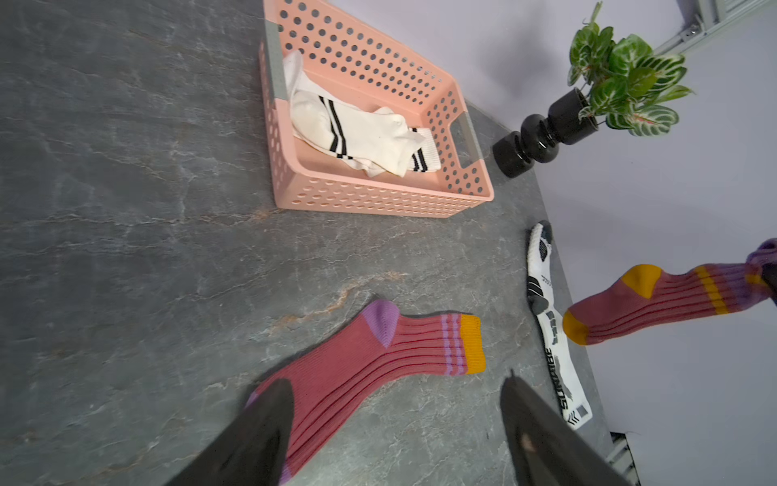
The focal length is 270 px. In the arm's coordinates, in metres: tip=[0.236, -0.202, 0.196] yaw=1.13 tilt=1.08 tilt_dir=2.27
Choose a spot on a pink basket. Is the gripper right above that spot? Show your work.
Pink basket: at (360, 65)
Spot straight below the gripper: (255, 389)
Gap right in the picture ≈ 0.046 m
Gap up in the picture ≈ 0.374 m
Picture right, in the arm's axes = (cos(yaw), sin(yaw)) = (cos(1.13), sin(1.13)) = (0.427, 0.904)
Picture up, in the arm's axes = (-sin(yaw), cos(yaw)) = (-0.904, 0.427)
Move = gap right × picture right + gap up × picture up = 0.046 × (0.427, 0.904) + 0.374 × (-0.904, 0.427) = (-0.318, 0.201) m
Target = tip + move = (0.236, -0.202) + (-0.318, 0.201) = (-0.082, -0.001) m
Length of the move = √((-0.318)² + 0.201²) = 0.376 m
Lined up (within 0.02 m)? 0.376 ≥ 0.02, so no
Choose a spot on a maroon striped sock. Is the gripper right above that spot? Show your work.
Maroon striped sock: at (389, 346)
Spot straight below the gripper: (255, 389)
Gap right in the picture ≈ 0.129 m
Gap up in the picture ≈ 0.039 m
Picture right, in the arm's axes = (cos(yaw), sin(yaw)) = (cos(1.13), sin(1.13)) = (0.427, 0.904)
Picture up, in the arm's axes = (-sin(yaw), cos(yaw)) = (-0.904, 0.427)
Move = gap right × picture right + gap up × picture up = 0.129 × (0.427, 0.904) + 0.039 × (-0.904, 0.427) = (0.020, 0.133) m
Target = tip + move = (0.236, -0.202) + (0.020, 0.133) = (0.256, -0.069) m
Length of the move = √(0.020² + 0.133²) = 0.134 m
Lined up (within 0.02 m)? 0.134 ≥ 0.02, so no
